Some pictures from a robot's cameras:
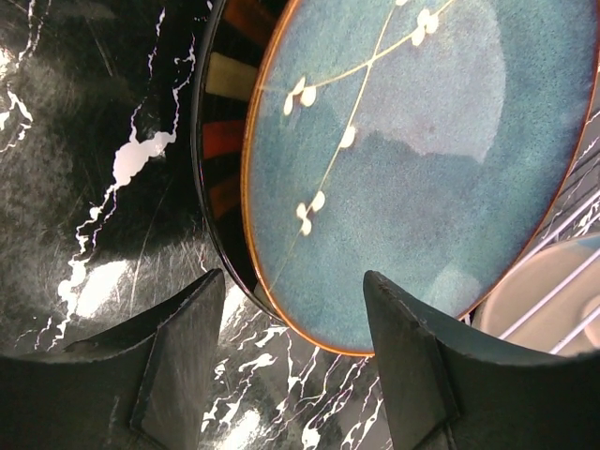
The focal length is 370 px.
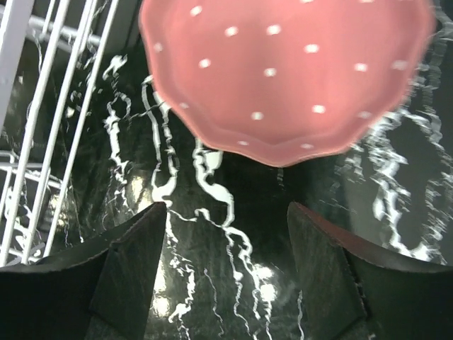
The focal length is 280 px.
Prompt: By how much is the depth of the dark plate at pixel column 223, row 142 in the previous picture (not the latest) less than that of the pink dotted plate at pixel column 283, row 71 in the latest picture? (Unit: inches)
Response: 3.1 in

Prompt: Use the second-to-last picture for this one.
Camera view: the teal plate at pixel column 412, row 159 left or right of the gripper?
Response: right

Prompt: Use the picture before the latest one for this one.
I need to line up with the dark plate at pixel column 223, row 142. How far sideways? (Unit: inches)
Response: left 1.0 in

